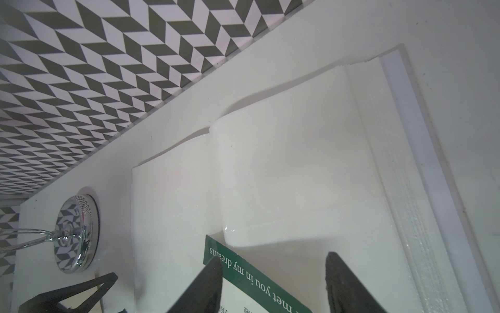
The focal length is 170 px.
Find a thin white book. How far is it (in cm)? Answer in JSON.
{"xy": [299, 178], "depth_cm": 18.3}
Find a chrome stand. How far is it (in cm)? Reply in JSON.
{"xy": [73, 237], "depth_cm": 35.7}
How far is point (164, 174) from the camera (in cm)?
27.8
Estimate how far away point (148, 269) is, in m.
0.262
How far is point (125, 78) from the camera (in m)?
0.286
